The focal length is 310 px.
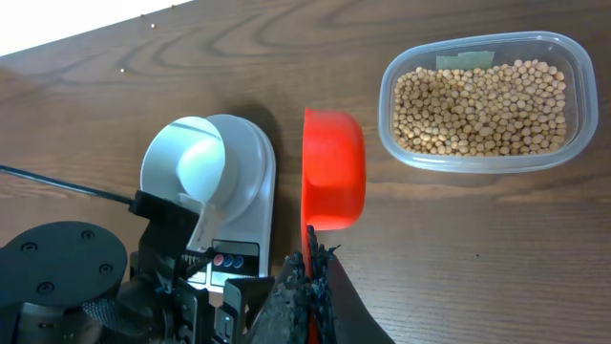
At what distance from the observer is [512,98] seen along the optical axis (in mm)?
270

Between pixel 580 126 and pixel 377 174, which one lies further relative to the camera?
pixel 377 174

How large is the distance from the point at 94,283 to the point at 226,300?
118mm

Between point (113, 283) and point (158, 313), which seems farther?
point (158, 313)

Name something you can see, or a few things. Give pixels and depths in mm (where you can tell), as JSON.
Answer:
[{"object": "flat white rectangular digital scale", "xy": [253, 191], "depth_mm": 360}, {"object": "small round pale bluish-white bowl", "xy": [196, 157], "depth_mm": 396}, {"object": "red plastic scoop", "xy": [334, 172]}, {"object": "clear rounded-rectangular plastic tub", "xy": [386, 105]}]

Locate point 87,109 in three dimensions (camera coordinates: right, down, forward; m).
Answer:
(-0.405, -0.115, 0.578)

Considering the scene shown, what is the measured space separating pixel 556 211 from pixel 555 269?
0.169 ft

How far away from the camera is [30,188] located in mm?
586

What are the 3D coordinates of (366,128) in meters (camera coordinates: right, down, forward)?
(0.075, -0.049, 0.365)

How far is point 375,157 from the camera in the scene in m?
0.353

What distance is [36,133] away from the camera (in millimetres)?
623

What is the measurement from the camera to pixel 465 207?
1.009ft

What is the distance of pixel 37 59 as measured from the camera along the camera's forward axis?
0.694m

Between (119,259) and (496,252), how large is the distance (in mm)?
311

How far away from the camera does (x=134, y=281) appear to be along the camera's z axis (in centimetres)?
25.4

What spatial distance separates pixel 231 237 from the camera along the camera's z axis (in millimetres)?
373

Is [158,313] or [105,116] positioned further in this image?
[105,116]

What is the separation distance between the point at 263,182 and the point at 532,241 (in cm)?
27.6
